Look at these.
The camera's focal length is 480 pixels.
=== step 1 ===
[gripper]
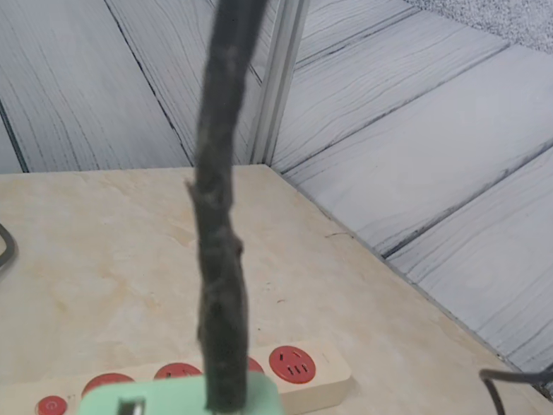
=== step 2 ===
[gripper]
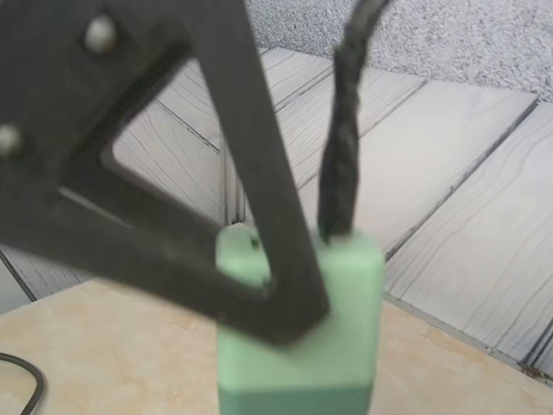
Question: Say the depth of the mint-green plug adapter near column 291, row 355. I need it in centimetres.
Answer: About 10.8 cm

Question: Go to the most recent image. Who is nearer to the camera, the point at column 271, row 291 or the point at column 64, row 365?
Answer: The point at column 271, row 291

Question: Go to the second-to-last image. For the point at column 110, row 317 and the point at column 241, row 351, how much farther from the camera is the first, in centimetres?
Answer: About 29.7 cm

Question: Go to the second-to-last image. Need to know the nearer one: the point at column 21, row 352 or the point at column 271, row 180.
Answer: The point at column 21, row 352

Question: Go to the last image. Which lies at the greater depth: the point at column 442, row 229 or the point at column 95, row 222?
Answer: The point at column 442, row 229

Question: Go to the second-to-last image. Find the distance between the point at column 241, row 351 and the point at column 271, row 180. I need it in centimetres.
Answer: About 60.5 cm

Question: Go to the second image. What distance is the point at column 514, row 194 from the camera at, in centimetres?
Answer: About 52.7 cm

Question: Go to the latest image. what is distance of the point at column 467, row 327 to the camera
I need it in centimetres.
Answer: About 57.6 cm

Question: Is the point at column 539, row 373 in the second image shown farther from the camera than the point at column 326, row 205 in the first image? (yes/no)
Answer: No

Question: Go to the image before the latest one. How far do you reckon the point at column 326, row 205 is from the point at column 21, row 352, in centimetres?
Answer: About 44.3 cm

